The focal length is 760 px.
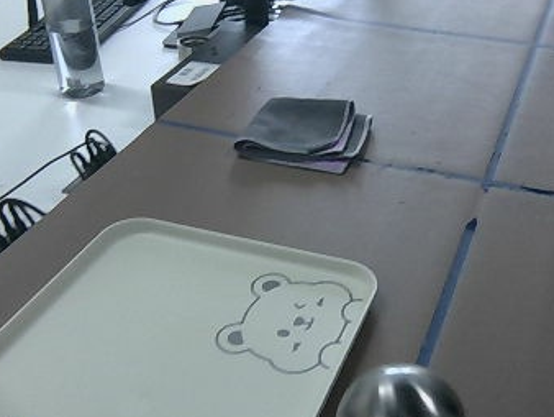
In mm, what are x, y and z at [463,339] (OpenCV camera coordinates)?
(150, 105, 600)

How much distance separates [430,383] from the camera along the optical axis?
133 mm

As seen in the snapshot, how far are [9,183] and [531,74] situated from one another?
70.7 cm

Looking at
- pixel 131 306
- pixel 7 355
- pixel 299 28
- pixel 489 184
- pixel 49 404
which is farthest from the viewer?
pixel 299 28

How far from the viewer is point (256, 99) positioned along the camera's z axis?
0.979 m

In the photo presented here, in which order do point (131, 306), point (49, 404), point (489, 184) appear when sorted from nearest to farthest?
point (49, 404) < point (131, 306) < point (489, 184)

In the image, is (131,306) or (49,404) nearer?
(49,404)

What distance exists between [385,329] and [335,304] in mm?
51

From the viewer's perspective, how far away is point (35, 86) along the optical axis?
4.186 feet

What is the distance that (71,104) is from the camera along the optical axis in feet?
4.005

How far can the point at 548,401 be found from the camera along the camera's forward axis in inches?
21.28

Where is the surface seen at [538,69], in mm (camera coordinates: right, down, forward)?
(359, -191, 1027)

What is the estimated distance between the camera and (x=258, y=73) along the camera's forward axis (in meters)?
1.047

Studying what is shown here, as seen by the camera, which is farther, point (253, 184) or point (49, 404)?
point (253, 184)

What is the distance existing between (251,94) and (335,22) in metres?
0.281

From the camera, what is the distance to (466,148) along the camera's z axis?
0.855 m

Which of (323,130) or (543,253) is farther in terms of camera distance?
(323,130)

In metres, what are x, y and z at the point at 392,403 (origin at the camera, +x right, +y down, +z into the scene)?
(0.020, 0.034, 0.129)

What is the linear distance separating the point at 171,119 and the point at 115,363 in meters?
0.414

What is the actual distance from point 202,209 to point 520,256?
0.315m

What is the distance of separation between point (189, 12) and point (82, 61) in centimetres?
38.7

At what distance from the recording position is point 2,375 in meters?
0.593

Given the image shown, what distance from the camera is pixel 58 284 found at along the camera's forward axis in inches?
26.38
